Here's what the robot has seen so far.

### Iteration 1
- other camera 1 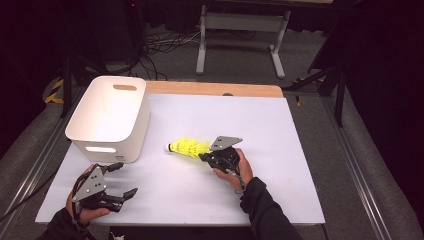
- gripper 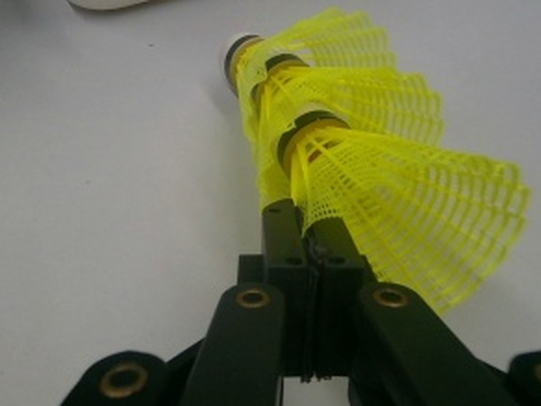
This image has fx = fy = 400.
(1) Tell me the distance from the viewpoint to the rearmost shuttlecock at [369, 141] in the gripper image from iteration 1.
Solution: ~11.6 cm

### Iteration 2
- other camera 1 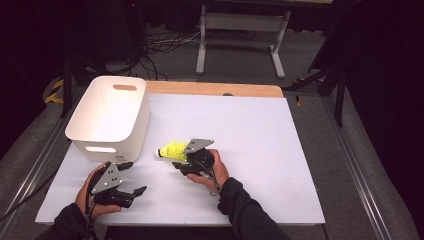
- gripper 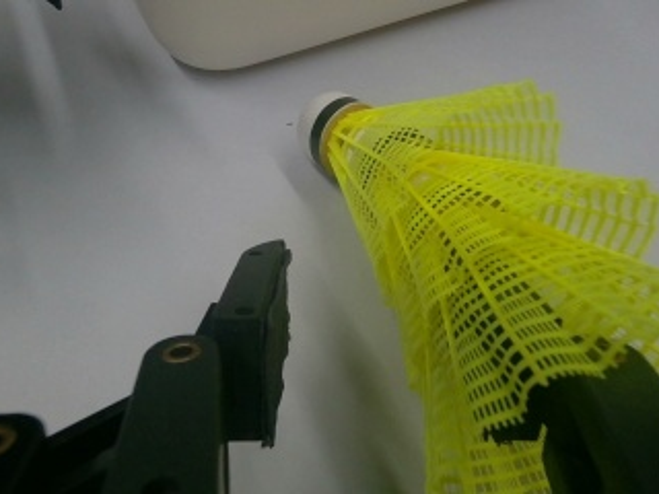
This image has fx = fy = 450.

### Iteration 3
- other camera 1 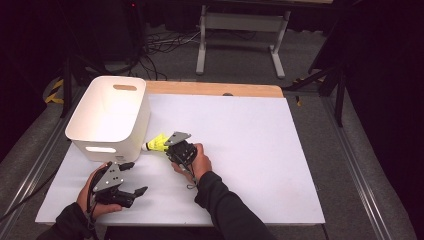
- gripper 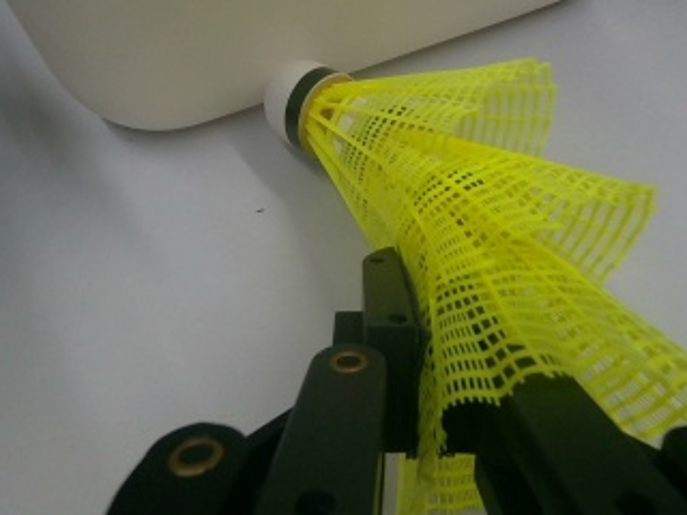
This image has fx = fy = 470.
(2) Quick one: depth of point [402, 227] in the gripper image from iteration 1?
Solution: ~14.5 cm
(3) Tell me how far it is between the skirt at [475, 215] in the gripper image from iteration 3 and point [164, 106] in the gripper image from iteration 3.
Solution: ~10.8 cm
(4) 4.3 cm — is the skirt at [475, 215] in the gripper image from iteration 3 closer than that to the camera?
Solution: no
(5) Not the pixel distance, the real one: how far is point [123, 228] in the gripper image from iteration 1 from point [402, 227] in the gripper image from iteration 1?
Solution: ~10.3 cm
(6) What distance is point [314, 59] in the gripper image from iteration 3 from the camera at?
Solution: ~16.0 cm
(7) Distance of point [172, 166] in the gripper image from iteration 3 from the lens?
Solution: ~15.6 cm
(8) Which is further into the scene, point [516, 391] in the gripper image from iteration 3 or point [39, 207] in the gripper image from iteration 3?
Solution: point [39, 207] in the gripper image from iteration 3
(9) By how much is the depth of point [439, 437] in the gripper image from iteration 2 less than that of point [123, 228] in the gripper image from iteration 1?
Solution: 6.6 cm
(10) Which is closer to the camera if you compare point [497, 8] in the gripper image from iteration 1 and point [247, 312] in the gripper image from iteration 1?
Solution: point [247, 312] in the gripper image from iteration 1
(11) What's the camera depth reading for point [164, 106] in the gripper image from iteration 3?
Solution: ~14.9 cm
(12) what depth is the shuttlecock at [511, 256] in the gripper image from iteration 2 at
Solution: ~8.2 cm
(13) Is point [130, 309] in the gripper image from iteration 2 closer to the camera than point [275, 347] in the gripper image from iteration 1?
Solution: no
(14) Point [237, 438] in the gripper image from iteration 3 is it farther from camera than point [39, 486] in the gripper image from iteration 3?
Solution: no
